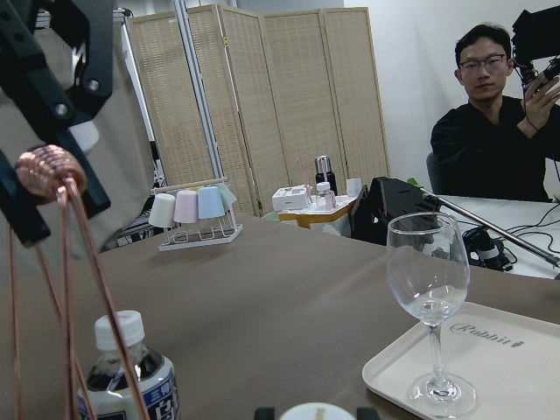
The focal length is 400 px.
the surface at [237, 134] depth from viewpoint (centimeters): 194.6
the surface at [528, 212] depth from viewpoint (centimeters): 120.3
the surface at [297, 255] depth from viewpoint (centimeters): 93.8
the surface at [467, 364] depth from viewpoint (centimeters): 47.5
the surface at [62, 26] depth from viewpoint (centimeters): 19.1
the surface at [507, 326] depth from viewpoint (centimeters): 52.9
